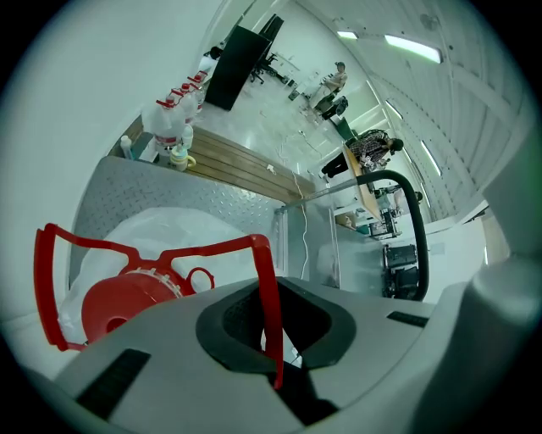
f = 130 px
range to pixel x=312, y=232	55 cm
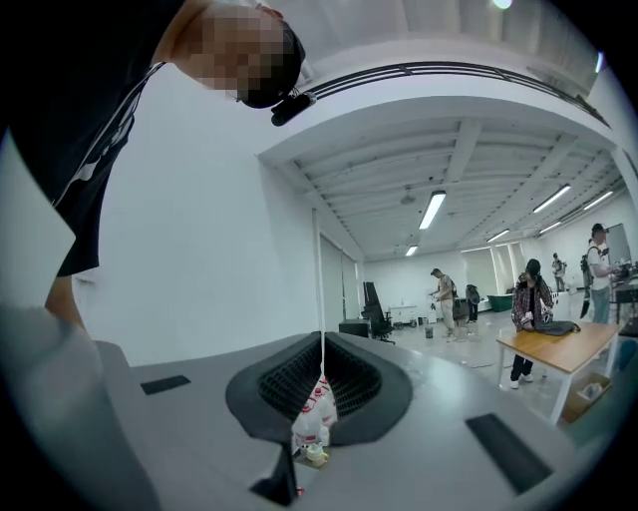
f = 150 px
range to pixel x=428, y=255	444 cm
